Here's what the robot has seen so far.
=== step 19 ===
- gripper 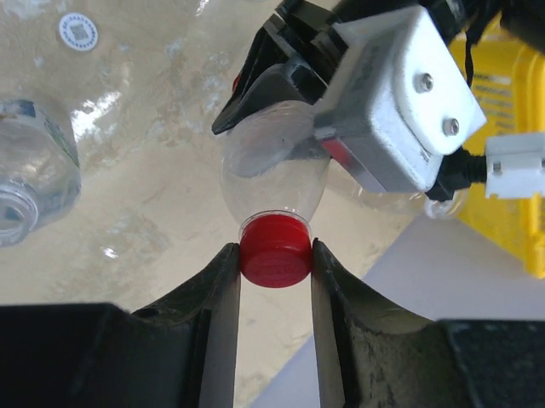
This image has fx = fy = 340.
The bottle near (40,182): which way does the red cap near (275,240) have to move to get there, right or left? Left.
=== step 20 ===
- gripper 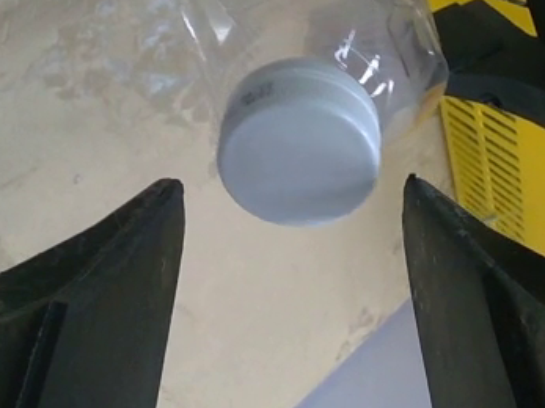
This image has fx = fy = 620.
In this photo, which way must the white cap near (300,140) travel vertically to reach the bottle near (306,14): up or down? Up.
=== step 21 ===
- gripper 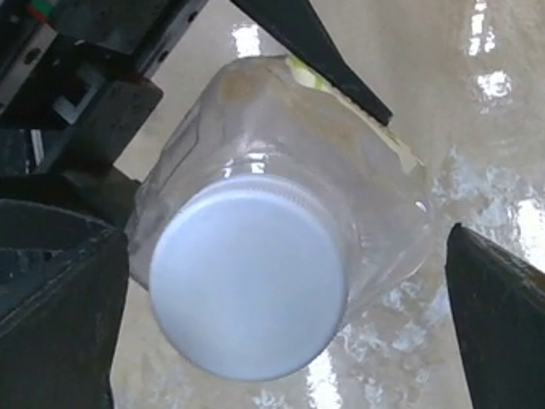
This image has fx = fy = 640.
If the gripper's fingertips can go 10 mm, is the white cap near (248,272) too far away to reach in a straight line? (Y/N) Y.
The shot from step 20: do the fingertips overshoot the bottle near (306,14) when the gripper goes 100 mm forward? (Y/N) Y.
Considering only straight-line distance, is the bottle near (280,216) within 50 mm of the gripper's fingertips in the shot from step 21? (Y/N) Y.
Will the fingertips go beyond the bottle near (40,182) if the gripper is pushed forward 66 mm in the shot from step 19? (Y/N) Y.
